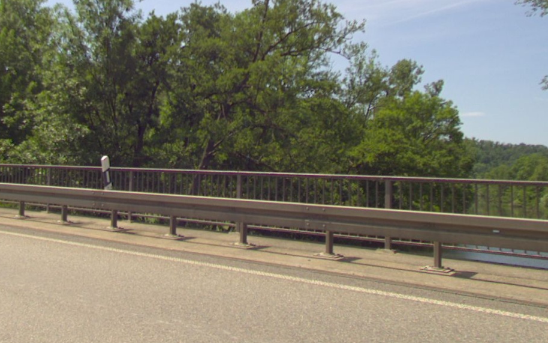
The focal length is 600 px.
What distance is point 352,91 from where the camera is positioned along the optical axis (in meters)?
56.2

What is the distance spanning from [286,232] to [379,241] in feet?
4.87

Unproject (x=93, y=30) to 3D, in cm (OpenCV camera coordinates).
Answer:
(-859, -651, 2732)

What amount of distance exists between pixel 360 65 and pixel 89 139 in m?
34.5

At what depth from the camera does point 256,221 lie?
26.6ft

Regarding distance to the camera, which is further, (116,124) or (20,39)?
(20,39)

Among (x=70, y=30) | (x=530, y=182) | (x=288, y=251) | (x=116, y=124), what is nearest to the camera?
(x=530, y=182)

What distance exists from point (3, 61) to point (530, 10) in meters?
52.5

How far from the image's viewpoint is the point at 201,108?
29384 mm

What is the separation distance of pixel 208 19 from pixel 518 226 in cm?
3017

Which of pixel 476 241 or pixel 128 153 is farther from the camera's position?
pixel 128 153

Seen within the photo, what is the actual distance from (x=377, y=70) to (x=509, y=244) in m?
52.6

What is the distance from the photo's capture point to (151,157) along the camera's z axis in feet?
128

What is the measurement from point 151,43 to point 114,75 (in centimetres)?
630

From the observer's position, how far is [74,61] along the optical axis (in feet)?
88.3

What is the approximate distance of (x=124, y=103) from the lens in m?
30.0

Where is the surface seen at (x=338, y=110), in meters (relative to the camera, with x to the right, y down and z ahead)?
(4.92, -4.76, 49.29)

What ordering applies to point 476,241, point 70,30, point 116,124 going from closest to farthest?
1. point 476,241
2. point 70,30
3. point 116,124

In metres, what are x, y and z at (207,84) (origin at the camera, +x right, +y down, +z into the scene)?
(-3.58, -4.48, 31.69)

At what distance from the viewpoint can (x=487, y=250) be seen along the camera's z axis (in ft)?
25.0

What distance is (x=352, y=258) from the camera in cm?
6830

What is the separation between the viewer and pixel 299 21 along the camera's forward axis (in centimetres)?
2786

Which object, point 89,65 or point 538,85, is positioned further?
point 538,85
